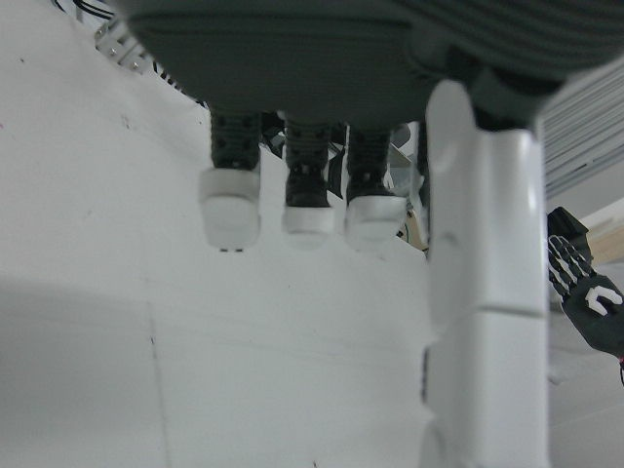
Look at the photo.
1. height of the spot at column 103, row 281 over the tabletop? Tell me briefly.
Its height is 0 mm.
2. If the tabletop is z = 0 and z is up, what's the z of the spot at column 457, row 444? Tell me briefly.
It's 298 mm up.
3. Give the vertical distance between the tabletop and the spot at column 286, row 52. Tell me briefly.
It's 304 mm up.
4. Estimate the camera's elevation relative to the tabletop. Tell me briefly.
The camera is at 324 mm.
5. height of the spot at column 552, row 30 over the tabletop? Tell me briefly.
It's 339 mm up.
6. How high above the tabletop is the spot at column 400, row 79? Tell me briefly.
Its height is 318 mm.
